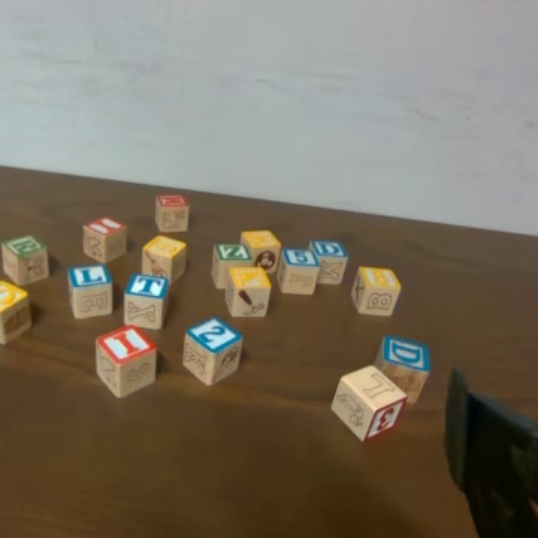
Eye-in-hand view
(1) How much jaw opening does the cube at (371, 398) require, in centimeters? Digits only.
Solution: 4.4
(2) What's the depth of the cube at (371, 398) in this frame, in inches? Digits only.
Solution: 11.7
